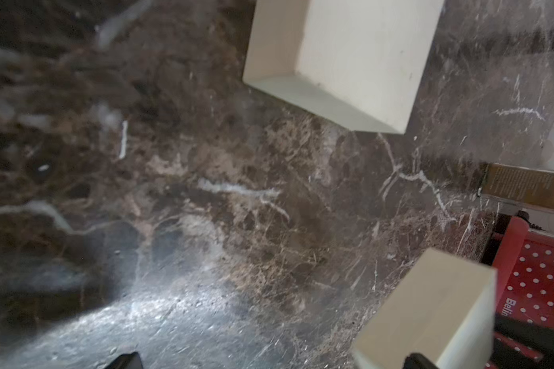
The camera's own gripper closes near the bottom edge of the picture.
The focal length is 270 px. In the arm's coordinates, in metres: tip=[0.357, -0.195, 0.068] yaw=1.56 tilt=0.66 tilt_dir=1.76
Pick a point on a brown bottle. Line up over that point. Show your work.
Brown bottle: at (549, 191)
Spot straight below the gripper: (204, 292)
Gap right in the picture ≈ 0.380 m
Gap up in the picture ≈ 0.003 m
Picture right, in the arm's axes = (cos(yaw), sin(yaw)) = (cos(1.56), sin(1.56)) = (0.011, 1.000)
Picture up, in the arm's axes = (-sin(yaw), cos(yaw)) = (-1.000, 0.011)
Move = gap right · picture right + gap up · picture up = 0.380 · (0.011, 1.000) + 0.003 · (-1.000, 0.011) = (0.001, 0.380) m
Target = tip + move = (0.357, -0.195) + (0.001, 0.380) = (0.358, 0.185) m
Length of the move = √(0.001² + 0.380²) = 0.380 m
Already lined up (within 0.02 m)? 0.380 ≥ 0.02, so no
